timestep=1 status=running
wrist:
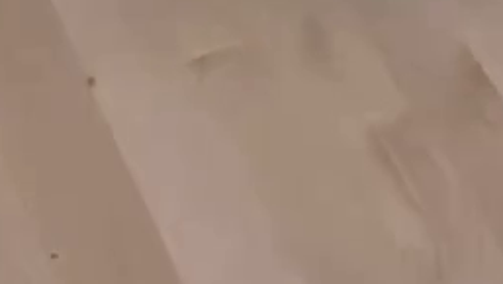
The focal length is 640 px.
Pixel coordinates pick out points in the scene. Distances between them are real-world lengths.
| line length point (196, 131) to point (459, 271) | 5.2 inches. |
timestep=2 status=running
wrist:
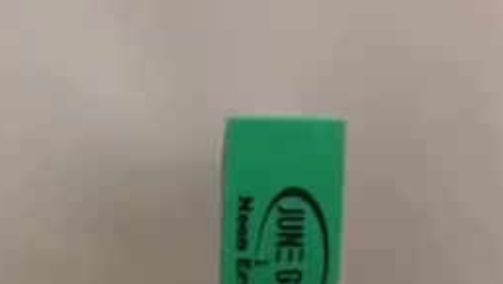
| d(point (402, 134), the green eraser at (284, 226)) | 2.0 inches. |
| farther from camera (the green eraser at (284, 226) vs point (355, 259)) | Point (355, 259). |
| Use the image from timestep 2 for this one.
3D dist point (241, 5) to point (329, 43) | 0.8 inches. |
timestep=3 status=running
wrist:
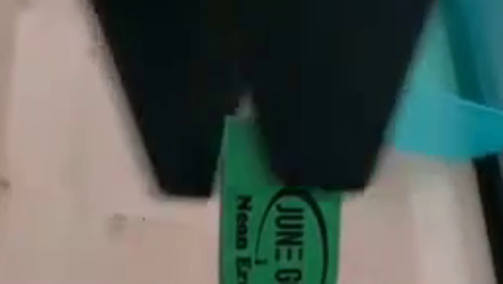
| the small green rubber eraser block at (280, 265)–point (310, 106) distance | 1.6 inches. |
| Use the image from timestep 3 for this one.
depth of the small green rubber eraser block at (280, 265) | 3.9 inches. |
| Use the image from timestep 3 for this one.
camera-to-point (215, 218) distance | 12.3 inches. |
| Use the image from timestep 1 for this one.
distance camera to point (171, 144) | 11.2 inches. |
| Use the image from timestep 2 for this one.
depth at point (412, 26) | 5.5 inches. |
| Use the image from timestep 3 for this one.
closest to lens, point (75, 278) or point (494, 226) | Point (75, 278). |
